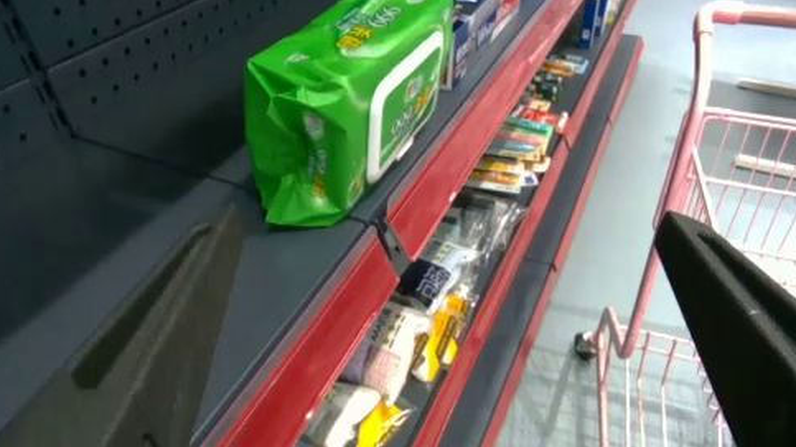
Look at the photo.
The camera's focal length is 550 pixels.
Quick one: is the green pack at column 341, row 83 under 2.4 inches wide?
No.

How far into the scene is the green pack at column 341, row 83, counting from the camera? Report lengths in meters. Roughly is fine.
0.30 meters from the camera.

